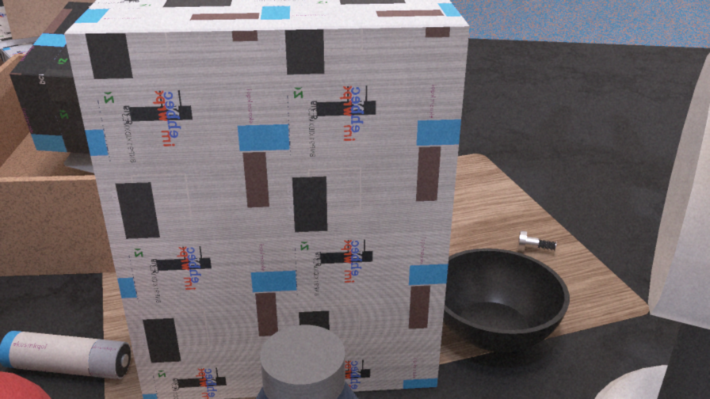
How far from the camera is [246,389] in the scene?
376 millimetres

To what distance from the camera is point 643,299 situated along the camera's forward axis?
457 mm

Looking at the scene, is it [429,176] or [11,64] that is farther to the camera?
[11,64]

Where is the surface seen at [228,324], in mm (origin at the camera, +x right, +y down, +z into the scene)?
(-65, 65, 352)

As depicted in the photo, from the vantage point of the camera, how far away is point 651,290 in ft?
0.88

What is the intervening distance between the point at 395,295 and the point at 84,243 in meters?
0.24

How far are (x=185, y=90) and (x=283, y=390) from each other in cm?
13.2

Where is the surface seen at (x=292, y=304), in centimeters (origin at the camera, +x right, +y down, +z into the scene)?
(-3.2, 5.4, 34.8)

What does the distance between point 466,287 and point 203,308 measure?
182mm

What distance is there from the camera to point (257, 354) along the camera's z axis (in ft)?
1.19

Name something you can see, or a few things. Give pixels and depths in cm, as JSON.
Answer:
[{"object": "bolt", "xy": [534, 242], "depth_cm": 49.7}, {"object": "battery", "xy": [65, 355], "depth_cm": 38.3}, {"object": "bowl", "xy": [502, 299], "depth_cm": 44.7}]

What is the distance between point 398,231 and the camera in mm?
331

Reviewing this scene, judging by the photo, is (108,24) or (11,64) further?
(11,64)

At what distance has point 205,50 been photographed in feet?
0.91

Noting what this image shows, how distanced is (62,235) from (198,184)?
0.663 ft

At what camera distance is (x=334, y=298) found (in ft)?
1.14

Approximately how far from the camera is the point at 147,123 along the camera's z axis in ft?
0.96

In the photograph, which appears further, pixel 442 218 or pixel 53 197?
pixel 53 197
